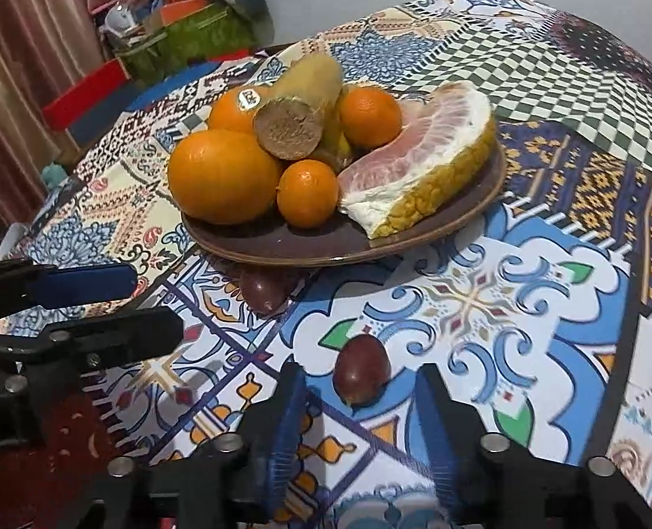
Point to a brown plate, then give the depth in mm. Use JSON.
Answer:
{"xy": [427, 227], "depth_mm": 153}

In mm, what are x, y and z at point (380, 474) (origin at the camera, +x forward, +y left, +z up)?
(103, -17, -68)

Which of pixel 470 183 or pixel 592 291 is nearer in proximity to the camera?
pixel 592 291

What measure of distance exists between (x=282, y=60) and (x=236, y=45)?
135.9 cm

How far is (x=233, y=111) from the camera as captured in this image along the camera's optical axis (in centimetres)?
20.4

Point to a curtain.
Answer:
(3, 15)

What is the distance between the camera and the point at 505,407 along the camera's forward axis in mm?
106

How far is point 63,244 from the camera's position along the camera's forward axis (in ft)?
0.741

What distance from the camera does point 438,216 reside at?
6.23 inches

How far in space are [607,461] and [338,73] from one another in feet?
0.781

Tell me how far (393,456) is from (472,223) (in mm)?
112

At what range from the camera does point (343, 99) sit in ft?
0.629

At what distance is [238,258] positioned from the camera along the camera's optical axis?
0.153 metres

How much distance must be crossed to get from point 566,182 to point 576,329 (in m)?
0.097

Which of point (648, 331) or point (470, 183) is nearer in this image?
point (648, 331)

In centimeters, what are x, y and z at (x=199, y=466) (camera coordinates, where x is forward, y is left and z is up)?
(6.6, 2.8, -4.2)

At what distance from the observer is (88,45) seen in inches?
48.74

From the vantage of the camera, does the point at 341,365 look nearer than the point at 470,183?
Yes

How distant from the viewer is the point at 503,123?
0.240 m
